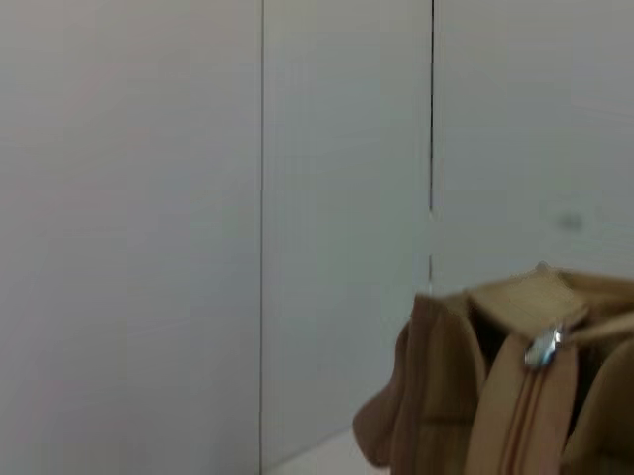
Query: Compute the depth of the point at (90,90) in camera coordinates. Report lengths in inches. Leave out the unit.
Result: 18.5
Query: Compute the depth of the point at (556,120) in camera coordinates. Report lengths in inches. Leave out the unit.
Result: 34.0
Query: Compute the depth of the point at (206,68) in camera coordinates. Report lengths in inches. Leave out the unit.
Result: 22.3
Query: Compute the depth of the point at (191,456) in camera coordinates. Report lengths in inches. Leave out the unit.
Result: 22.5
